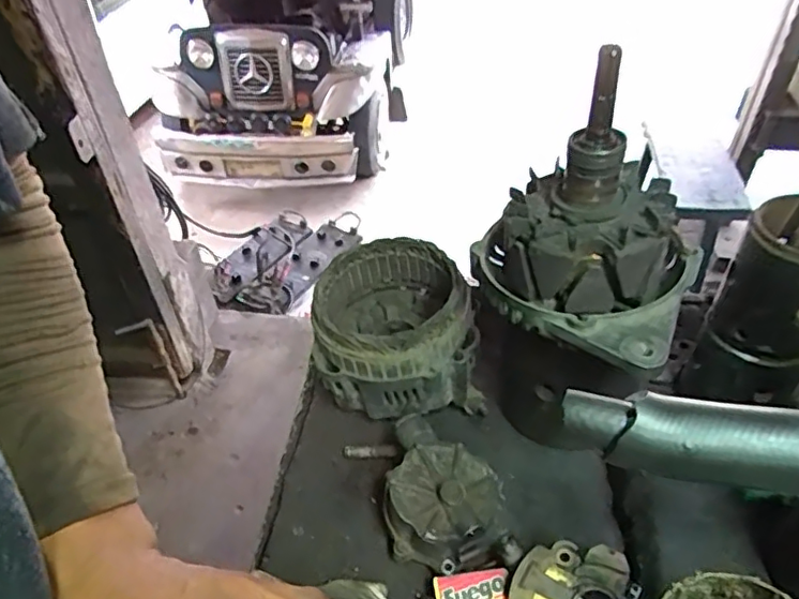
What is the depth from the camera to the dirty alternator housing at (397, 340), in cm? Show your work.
Edges: (397, 238), (397, 419)
True size parallel to the image plane ≈ 15.8 cm
Size in pixels = 419 - 238 = 181 px
Focal length ≈ 610 px
Distance = focal length * true size / size in pixels = 610 * 15.8 / 181 = 53.2 cm
